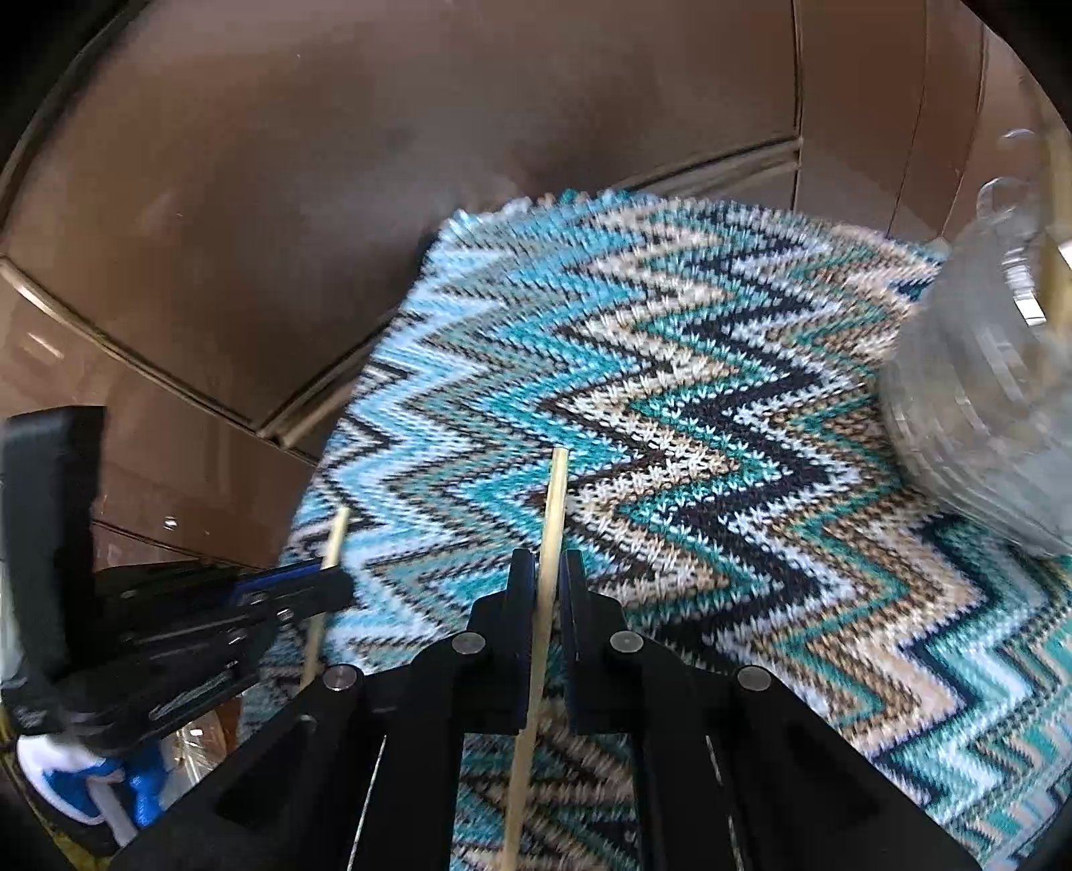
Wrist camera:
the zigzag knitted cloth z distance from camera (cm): 15
